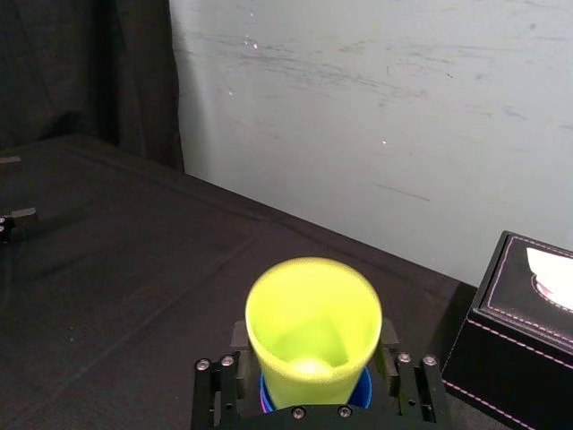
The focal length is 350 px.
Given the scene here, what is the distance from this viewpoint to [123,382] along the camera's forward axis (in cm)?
29.6

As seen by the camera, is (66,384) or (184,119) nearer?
(66,384)

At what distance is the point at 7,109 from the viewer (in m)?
0.690

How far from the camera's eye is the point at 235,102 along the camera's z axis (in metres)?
0.845

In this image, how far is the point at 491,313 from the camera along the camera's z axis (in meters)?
0.244

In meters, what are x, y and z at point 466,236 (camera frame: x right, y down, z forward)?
(0.327, 0.030, 0.652)

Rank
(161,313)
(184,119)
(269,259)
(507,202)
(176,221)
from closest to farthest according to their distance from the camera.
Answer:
1. (161,313)
2. (269,259)
3. (176,221)
4. (507,202)
5. (184,119)

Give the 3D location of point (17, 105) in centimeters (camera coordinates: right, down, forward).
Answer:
(-54.3, -23.0, 69.6)

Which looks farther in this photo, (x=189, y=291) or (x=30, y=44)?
(x=30, y=44)

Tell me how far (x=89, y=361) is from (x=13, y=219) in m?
0.147

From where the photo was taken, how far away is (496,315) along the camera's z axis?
0.797 feet

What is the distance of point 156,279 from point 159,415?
163 millimetres

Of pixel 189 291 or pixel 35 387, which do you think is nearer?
pixel 35 387

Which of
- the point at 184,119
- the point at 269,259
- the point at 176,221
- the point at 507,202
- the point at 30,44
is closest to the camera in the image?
the point at 269,259

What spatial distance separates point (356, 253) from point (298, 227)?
0.090 m

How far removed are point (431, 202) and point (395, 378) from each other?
56.8 centimetres

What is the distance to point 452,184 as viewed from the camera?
62.3cm

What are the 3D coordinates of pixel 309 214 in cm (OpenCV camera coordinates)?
(4.7, -1.5, 86.5)

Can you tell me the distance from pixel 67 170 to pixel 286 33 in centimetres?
48.5

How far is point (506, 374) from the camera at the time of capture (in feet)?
0.825

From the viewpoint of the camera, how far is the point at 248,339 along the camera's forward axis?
0.161 metres

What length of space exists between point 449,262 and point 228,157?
1.963ft

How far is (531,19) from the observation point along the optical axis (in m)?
0.465
